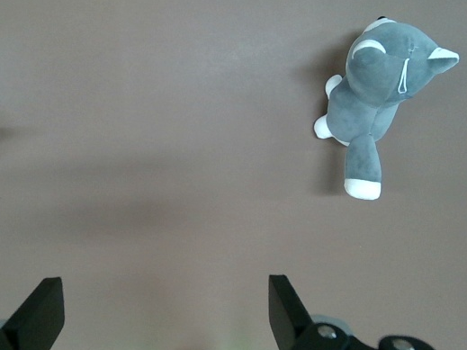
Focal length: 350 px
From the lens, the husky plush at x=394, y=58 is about 45.8 centimetres away.
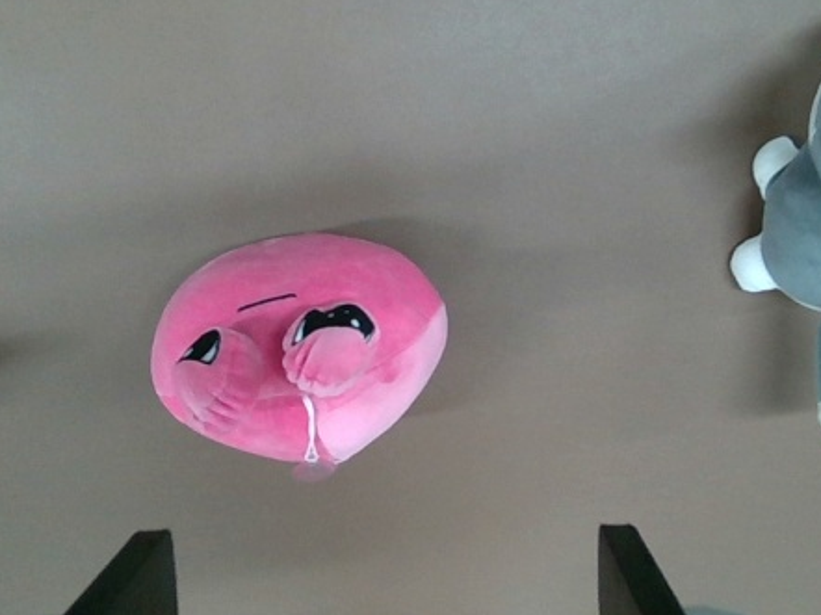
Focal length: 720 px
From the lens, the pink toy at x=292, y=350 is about 35.8 centimetres away.
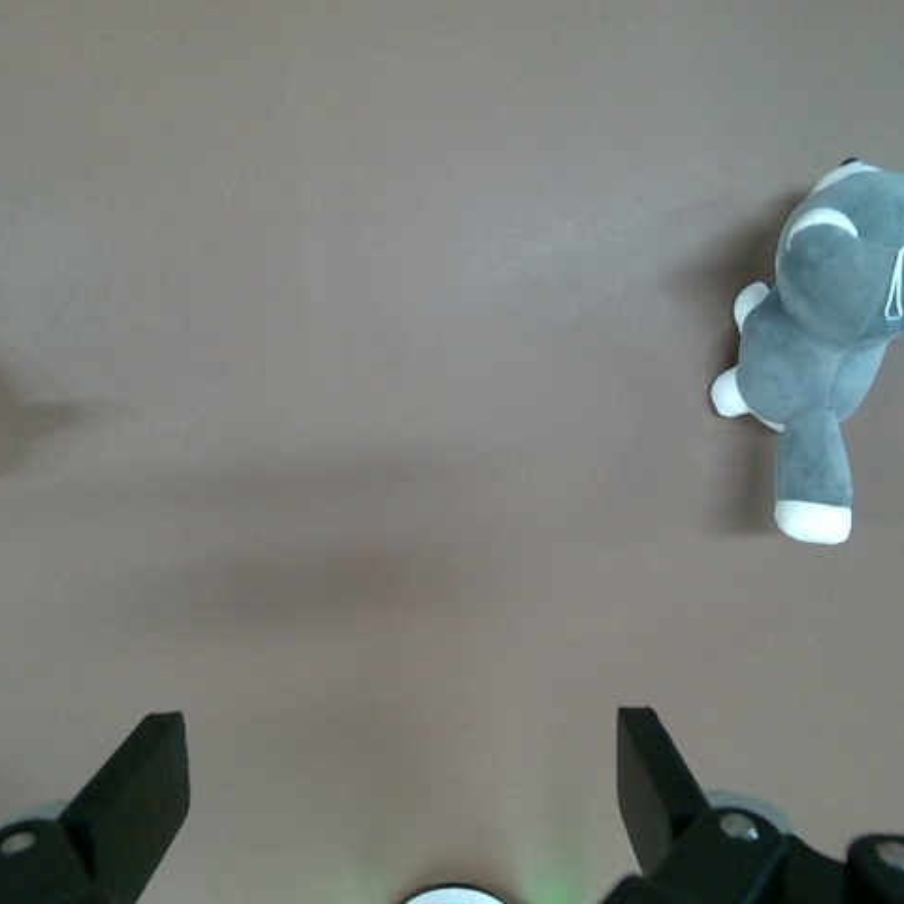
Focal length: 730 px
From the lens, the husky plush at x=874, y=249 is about 45.8 centimetres away.
